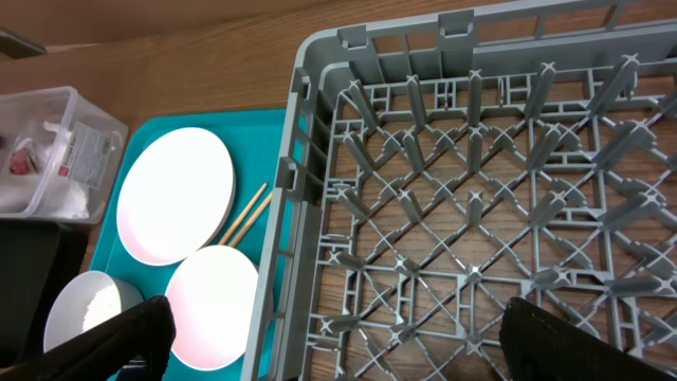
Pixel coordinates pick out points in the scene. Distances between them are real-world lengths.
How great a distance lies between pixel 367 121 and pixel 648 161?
0.256 meters

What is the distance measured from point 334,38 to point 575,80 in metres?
0.246

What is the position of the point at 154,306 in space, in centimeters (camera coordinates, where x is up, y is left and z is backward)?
(-3.0, 4.6, -8.7)

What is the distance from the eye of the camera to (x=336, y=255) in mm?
272

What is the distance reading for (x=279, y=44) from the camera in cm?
50.6

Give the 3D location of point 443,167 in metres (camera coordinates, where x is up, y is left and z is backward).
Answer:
(0.022, -0.112, -0.356)

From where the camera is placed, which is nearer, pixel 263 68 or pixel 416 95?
pixel 416 95

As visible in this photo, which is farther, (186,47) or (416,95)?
(186,47)

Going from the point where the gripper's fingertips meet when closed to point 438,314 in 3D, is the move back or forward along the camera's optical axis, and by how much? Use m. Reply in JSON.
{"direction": "forward", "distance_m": 0.217}

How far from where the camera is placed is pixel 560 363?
71mm

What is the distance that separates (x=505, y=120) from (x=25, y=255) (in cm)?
70.2

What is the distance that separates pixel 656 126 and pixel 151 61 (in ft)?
2.274

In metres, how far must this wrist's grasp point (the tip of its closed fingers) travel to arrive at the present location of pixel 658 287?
0.237

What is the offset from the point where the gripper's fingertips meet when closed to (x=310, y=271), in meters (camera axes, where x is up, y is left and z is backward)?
(-0.047, 0.025, -0.246)

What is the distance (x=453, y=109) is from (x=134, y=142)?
45.7 cm

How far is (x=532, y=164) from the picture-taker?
1.031 ft

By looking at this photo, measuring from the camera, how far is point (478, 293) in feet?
1.008

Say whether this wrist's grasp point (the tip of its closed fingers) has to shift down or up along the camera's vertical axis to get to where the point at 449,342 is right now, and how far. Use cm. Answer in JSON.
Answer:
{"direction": "down", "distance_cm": 10.1}

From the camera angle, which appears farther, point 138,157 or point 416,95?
point 138,157

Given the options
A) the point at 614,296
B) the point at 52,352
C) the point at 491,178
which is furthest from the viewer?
the point at 491,178

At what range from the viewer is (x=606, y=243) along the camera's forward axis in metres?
0.282

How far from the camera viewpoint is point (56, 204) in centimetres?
44.1

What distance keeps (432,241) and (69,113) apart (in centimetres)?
48.6

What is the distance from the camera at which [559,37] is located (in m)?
0.304

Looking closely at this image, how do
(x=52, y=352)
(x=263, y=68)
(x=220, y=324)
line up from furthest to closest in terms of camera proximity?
(x=263, y=68), (x=220, y=324), (x=52, y=352)

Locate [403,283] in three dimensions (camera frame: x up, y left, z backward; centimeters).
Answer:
(-9.0, -6.5, -32.8)

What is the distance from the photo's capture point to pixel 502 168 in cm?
33.5
